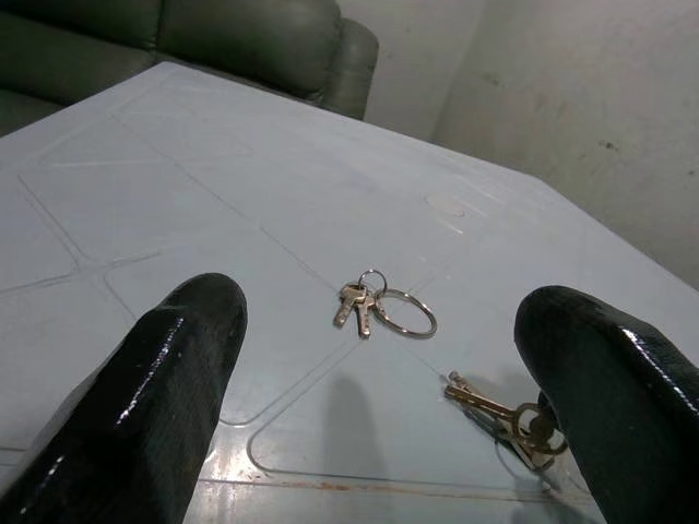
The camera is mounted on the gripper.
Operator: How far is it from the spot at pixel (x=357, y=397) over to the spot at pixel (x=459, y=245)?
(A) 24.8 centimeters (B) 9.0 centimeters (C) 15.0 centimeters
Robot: A
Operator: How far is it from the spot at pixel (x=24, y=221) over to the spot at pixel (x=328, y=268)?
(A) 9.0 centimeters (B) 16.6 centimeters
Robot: B
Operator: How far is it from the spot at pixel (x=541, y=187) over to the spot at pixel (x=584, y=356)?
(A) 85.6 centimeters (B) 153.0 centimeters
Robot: A
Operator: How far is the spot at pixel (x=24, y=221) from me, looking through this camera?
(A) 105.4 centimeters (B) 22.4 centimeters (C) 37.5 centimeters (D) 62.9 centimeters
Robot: B
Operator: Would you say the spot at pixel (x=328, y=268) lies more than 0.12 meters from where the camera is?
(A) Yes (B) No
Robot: A
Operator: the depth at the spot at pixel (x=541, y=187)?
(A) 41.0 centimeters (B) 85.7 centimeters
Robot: B
